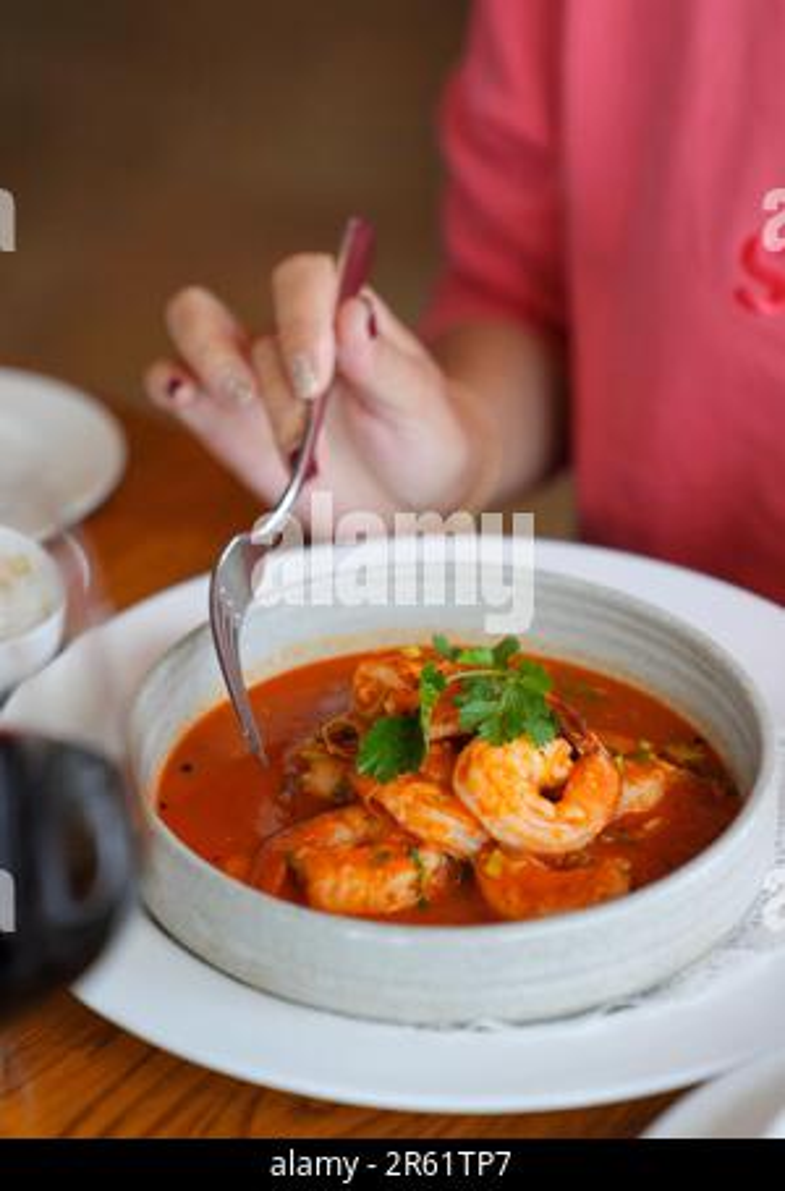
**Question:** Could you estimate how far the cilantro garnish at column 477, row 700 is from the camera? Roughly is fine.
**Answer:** 85 centimeters

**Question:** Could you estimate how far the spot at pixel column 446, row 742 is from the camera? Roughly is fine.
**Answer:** 86 centimeters

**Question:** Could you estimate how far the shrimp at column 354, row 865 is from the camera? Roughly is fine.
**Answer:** 81 centimeters

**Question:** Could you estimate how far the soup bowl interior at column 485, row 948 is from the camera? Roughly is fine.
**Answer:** 77 centimeters

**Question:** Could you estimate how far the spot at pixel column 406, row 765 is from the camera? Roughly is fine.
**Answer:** 84 centimeters

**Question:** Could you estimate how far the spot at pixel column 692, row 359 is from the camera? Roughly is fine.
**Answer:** 116 centimeters

